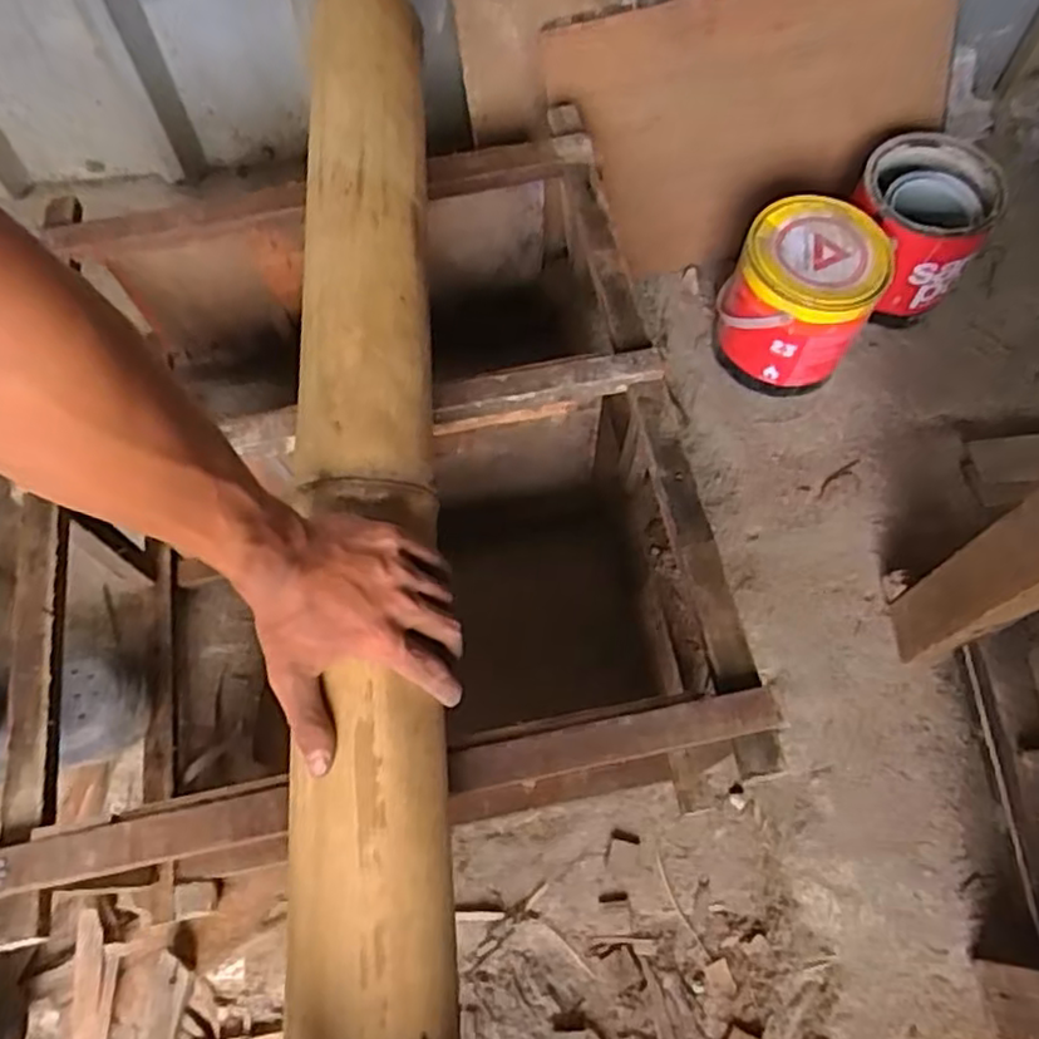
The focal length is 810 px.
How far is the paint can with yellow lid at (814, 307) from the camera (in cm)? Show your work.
Opposite edges: (851, 203), (745, 385)
Actual span ≈ 23.7 cm
Apparent span = √((851 − 745)² + (385 − 203)²) = 211 px
Distance = focal length × actual span ÷ apparent span = 810 × 23.7 ÷ 211 = 91.0 cm
